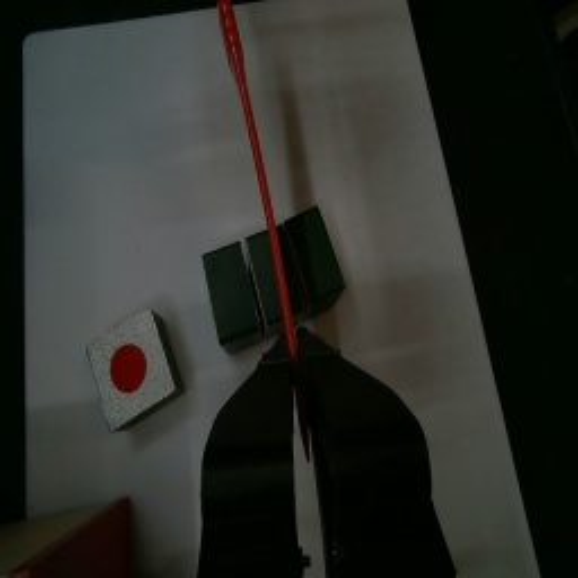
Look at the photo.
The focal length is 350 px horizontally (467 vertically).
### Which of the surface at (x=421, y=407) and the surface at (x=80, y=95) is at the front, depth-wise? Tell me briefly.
Pretty sure it's the surface at (x=421, y=407).

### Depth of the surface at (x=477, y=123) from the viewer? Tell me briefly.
The camera is 0.211 m from the surface at (x=477, y=123).

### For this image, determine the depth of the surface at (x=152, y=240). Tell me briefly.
Around 0.190 m.

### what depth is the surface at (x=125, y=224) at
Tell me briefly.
Somewhere near 0.192 m.

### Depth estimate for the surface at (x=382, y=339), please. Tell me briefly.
That's 0.184 m.

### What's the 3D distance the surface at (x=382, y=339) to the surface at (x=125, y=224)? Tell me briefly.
0.148 m or so.

